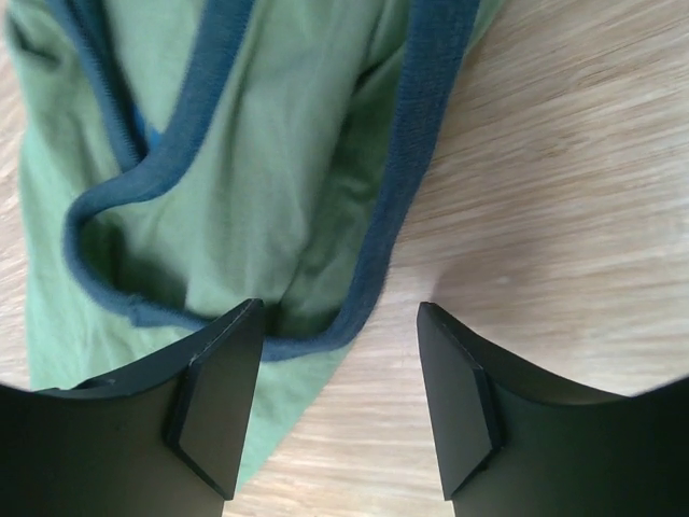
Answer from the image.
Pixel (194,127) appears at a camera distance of 6.4 inches.
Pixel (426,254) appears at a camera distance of 5.8 inches.
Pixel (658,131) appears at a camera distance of 4.1 inches.
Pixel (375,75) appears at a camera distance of 5.2 inches.
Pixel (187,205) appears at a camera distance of 7.1 inches.
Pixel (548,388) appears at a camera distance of 2.7 inches.
